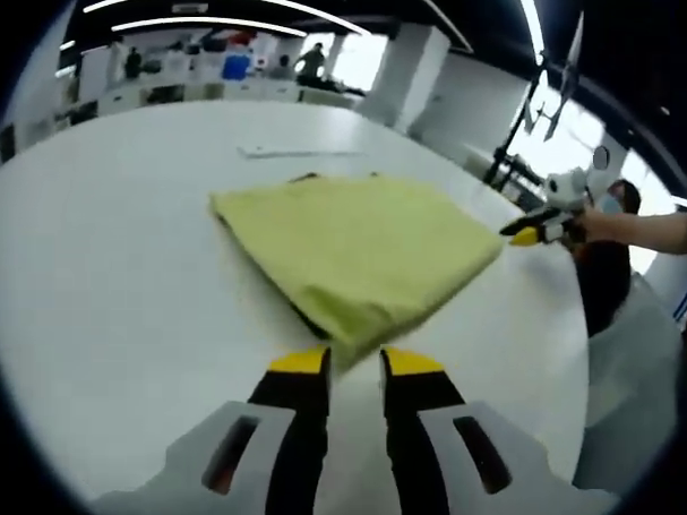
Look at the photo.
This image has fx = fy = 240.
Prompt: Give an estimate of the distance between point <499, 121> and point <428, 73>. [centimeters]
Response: 160

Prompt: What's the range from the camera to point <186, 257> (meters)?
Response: 0.16

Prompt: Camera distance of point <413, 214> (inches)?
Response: 12

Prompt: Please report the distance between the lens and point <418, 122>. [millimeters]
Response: 3941

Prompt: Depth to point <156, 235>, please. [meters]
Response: 0.17

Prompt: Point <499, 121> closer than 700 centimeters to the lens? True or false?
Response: True

